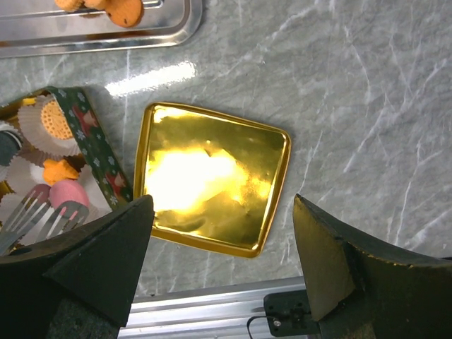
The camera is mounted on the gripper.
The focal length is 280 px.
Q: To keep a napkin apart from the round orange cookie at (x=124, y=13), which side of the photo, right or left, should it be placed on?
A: Right
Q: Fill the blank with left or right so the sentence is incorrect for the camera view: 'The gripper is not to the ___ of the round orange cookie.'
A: Right
